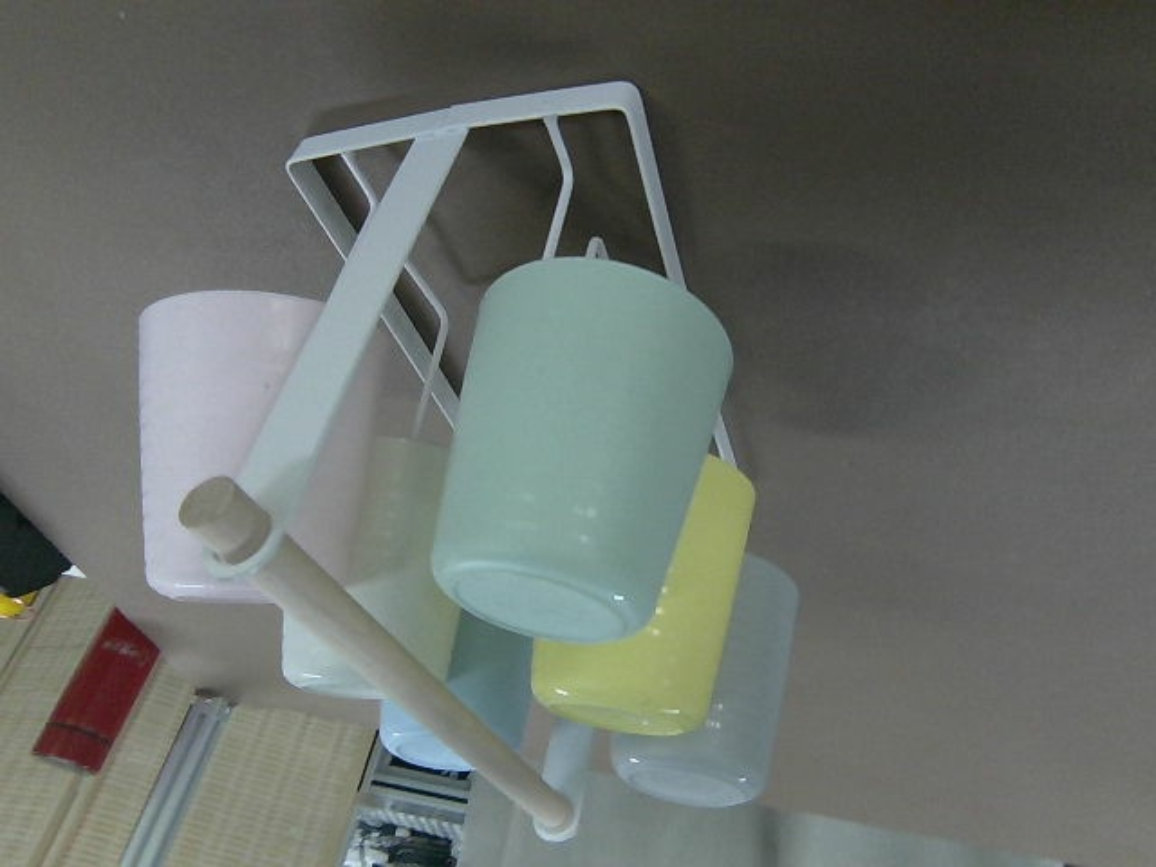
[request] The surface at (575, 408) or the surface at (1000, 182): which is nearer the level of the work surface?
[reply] surface at (1000, 182)
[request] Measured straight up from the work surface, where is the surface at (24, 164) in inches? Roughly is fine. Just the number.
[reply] 0
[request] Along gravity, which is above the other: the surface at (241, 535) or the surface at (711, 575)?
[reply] surface at (241, 535)
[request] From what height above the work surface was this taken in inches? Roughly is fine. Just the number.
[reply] 10
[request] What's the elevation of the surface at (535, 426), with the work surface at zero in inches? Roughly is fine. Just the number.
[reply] 5
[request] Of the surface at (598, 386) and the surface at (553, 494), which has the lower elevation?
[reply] surface at (598, 386)
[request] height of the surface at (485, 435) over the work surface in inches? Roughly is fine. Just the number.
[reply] 5
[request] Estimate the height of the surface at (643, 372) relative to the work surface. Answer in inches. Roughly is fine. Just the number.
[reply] 4
